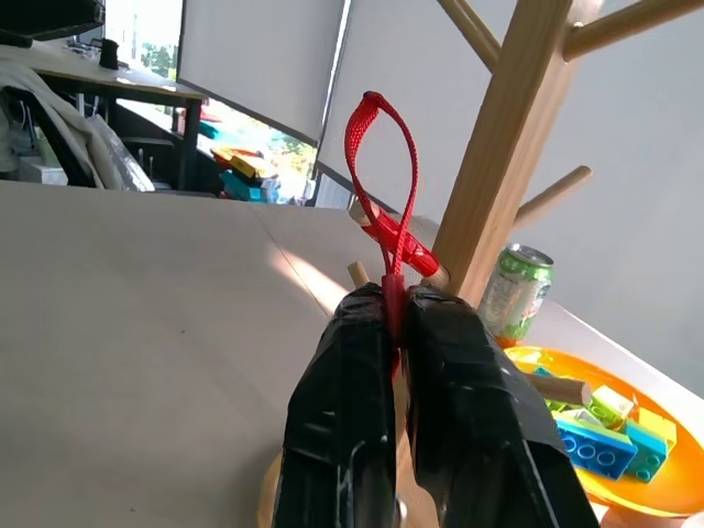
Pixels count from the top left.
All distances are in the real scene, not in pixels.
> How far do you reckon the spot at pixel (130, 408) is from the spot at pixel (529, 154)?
around 275 mm
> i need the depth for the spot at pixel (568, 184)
around 201 mm
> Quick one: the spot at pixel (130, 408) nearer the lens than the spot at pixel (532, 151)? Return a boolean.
false
